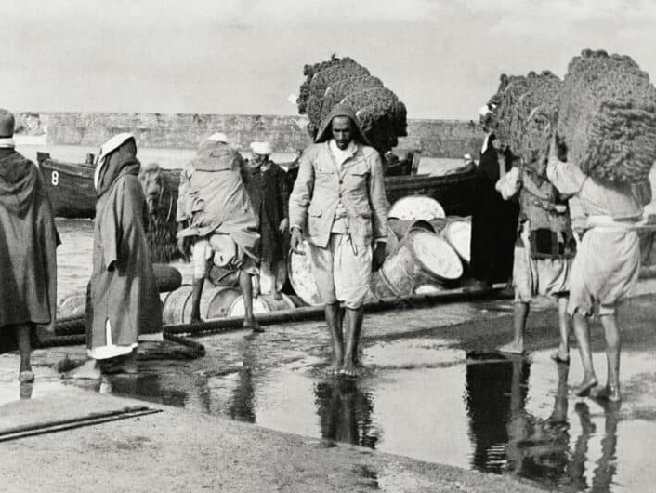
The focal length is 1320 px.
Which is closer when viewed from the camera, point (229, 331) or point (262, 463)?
point (262, 463)

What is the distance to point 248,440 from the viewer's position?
7.52 meters

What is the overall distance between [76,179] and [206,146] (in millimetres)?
21005

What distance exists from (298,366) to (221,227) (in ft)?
9.05

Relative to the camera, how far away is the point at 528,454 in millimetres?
7379

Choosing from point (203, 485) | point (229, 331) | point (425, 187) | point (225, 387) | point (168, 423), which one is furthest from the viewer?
point (425, 187)

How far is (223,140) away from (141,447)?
6470 mm

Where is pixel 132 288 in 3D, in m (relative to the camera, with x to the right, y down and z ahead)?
(-1.44, 0.31, 9.63)

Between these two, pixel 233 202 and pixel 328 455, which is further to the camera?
pixel 233 202

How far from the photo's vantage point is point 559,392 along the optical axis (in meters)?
9.28

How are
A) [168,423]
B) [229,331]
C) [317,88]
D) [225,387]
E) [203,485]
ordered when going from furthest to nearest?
[317,88], [229,331], [225,387], [168,423], [203,485]

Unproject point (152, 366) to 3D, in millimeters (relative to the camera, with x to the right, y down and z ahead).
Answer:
(-1350, 920, 10097)

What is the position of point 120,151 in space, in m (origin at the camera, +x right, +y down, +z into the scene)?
(-1.50, -0.69, 9.48)

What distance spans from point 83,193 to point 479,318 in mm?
22168

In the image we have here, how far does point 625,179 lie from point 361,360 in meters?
3.01

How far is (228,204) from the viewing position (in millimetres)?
12721

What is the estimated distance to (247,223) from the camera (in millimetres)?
12809

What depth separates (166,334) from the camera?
11124 mm

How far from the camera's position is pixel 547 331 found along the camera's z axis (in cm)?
1224

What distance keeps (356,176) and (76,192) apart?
2514 centimetres

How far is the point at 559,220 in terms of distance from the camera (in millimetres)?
10217

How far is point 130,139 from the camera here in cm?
958

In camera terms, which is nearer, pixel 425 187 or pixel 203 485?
pixel 203 485
